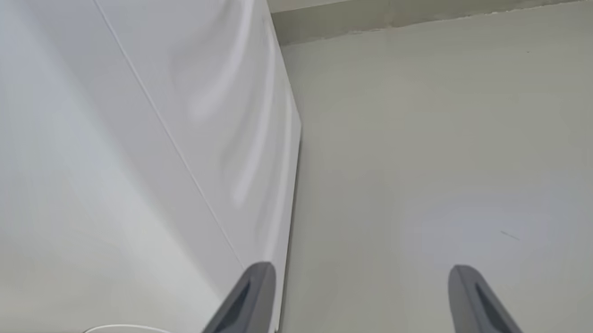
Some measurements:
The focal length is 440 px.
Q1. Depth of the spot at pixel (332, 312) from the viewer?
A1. That's 47.9 cm.

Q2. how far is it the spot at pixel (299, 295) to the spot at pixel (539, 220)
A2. Straight line: 29.8 cm.

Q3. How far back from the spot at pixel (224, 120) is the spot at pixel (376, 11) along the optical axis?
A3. Estimated 51.1 cm.

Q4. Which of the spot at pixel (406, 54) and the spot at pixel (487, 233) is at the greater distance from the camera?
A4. The spot at pixel (406, 54), it's more distant.

